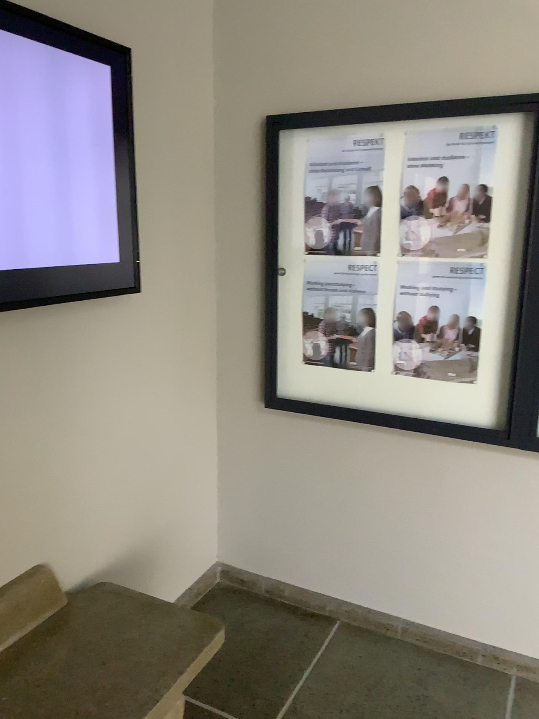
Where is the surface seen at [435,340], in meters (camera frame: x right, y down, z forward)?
(0.59, -0.04, 2.13)

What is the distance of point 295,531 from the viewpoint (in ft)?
8.38

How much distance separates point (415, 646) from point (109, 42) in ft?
7.78

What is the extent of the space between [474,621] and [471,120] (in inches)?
70.8

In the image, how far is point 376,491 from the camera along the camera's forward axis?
2344mm

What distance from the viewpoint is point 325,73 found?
2.12m

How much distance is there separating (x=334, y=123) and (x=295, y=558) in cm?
177

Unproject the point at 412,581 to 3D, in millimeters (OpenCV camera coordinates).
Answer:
(567, 903, 2346)

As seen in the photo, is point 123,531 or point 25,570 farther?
point 123,531

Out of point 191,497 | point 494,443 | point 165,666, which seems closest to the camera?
point 165,666

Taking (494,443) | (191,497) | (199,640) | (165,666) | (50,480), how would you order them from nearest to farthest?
(165,666)
(199,640)
(50,480)
(494,443)
(191,497)

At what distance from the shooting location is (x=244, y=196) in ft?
7.81

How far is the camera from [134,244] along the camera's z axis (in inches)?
79.5

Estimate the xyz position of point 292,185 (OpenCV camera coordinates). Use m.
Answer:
(0.09, -0.62, 2.22)

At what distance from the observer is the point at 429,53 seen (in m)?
1.96

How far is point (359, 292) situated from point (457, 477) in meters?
0.77

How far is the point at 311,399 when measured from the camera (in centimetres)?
238

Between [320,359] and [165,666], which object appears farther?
[320,359]

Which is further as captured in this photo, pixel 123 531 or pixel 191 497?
pixel 191 497

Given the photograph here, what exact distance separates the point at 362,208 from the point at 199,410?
1.06 metres

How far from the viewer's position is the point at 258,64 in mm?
2240

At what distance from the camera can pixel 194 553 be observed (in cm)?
262

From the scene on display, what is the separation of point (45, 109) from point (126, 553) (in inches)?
59.4
